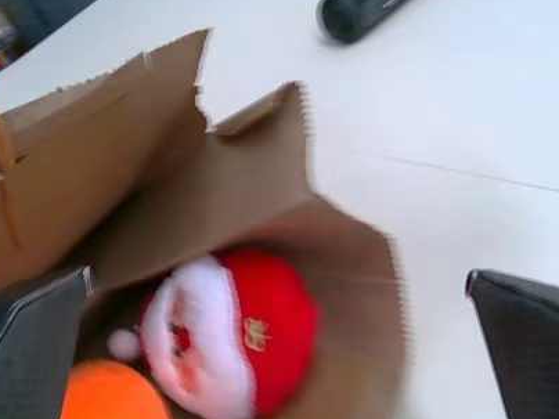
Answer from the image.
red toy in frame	yes
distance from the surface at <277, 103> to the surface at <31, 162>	8.1 cm
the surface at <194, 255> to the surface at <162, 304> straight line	2.4 cm
